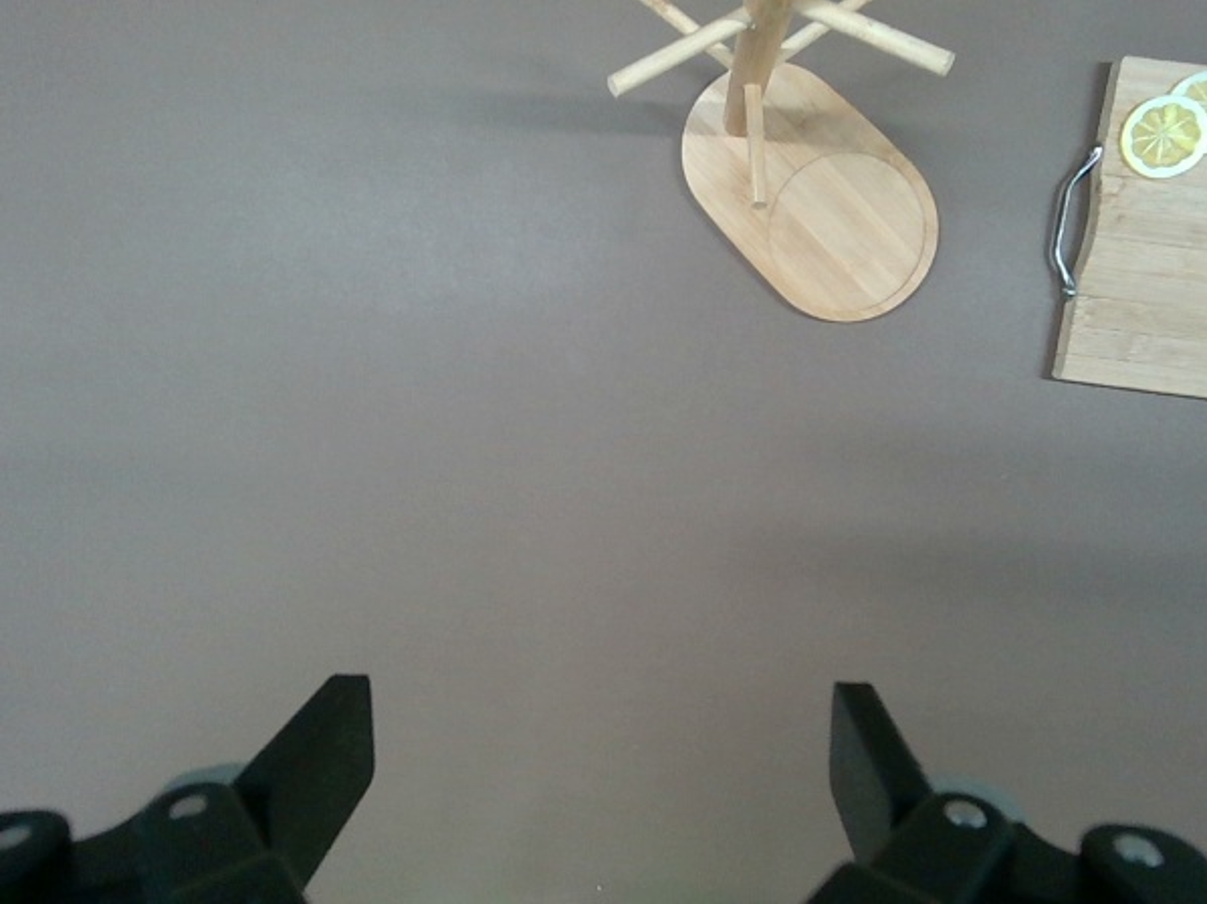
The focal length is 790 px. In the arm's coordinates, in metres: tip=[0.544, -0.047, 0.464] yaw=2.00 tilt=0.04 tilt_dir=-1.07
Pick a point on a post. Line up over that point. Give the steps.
Post: pixel (759, 37)
Spot straight below the gripper: (662, 452)
Gap right in the picture ≈ 0.060 m
Gap up in the picture ≈ 0.234 m
Picture right, in the arm's axes = (cos(yaw), sin(yaw)) = (cos(2.00), sin(2.00)) = (-0.416, 0.909)
Picture up, in the arm's axes = (-sin(yaw), cos(yaw)) = (-0.909, -0.416)
Move = gap right × picture right + gap up × picture up = 0.060 × (-0.416, 0.909) + 0.234 × (-0.909, -0.416) = (-0.238, -0.043) m
Target = tip + move = (0.544, -0.047) + (-0.238, -0.043) = (0.306, -0.090) m
Length of the move = √((-0.238)² + (-0.043)²) = 0.242 m
Lined up already (within 0.02 m)? 0.242 ≥ 0.02, so no
